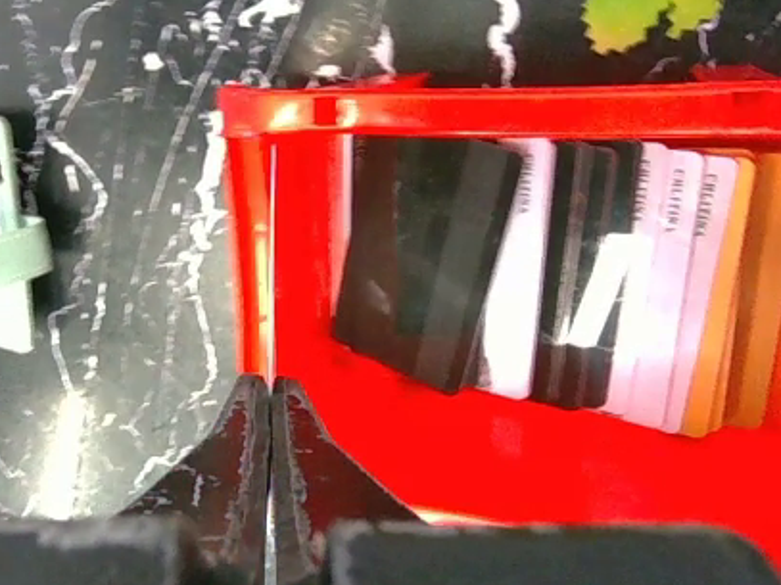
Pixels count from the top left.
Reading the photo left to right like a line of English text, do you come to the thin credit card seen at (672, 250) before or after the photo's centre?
After.
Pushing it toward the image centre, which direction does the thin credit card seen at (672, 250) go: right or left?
Left.
